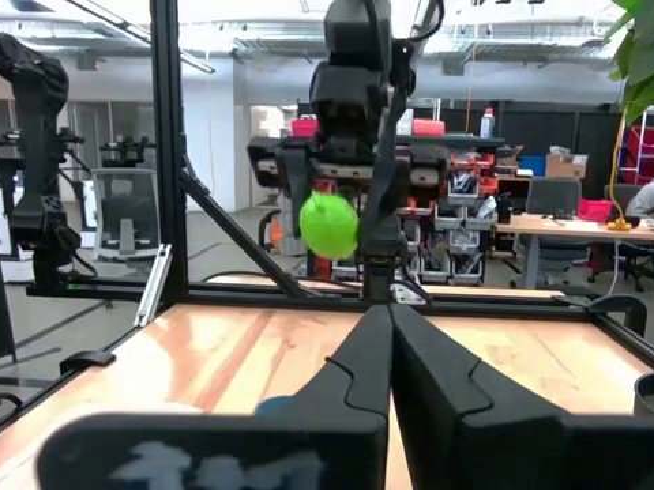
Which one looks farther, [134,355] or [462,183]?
[462,183]

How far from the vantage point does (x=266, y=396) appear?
1.630 ft

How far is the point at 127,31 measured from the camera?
4.628m

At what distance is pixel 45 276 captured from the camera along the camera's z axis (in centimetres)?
81.4

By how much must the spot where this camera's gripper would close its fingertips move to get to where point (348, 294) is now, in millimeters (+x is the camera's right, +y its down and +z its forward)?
(24, 71, 693)

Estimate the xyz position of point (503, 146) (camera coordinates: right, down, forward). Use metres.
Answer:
(0.910, -0.509, 2.239)

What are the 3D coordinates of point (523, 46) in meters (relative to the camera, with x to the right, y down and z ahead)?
(2.022, -2.035, 4.439)

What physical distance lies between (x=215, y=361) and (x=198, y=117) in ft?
15.530

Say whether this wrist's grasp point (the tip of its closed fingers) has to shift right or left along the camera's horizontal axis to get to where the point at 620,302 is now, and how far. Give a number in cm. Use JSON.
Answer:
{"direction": "right", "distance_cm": 47.8}

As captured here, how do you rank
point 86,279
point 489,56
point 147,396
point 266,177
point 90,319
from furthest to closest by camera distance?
point 489,56 > point 90,319 > point 86,279 > point 147,396 > point 266,177

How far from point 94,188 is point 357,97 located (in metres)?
3.617

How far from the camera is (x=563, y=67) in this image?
4.360 m

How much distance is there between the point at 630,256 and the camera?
326.1 centimetres

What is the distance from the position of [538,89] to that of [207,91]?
3463 mm

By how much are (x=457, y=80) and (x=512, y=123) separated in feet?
2.575

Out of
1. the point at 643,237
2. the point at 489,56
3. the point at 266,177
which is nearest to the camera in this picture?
the point at 266,177

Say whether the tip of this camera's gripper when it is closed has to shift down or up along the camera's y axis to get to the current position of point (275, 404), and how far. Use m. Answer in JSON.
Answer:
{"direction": "down", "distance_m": 0.118}

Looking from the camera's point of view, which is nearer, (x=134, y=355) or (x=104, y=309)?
(x=134, y=355)

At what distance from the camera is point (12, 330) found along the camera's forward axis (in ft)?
8.160

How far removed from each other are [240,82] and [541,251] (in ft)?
11.633

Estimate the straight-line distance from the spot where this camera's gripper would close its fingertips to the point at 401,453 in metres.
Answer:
0.343

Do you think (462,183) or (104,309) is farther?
(104,309)

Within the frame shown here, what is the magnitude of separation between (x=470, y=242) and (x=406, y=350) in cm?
233.9

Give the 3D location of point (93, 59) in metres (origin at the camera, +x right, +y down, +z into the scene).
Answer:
(-2.452, -1.956, 4.722)

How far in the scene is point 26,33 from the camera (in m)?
4.708

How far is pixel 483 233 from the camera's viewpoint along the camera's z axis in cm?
233.1

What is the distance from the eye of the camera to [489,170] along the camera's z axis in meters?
2.279
